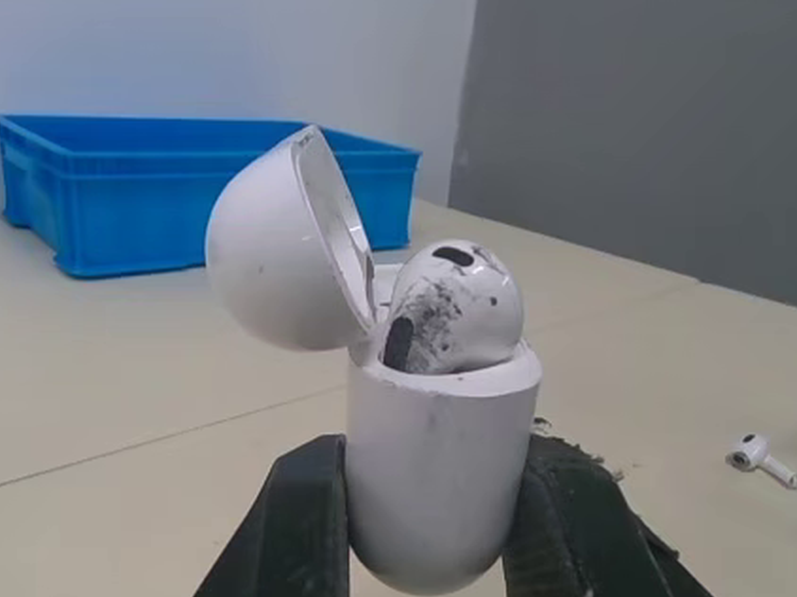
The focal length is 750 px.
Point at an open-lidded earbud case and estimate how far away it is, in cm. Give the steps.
Pixel: (442, 461)
Opposite edges: (278, 143), (499, 554)
Apparent size = sqrt((499 - 278)^2 + (554 - 143)^2) = 467 px
Physical size ≈ 5.0 cm
Distance from the camera = focal length * physical size / apparent size = 750 * 5.0 / 467 = 8.0 cm
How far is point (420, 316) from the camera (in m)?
0.07
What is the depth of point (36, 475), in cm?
27.8
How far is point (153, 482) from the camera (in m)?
0.28
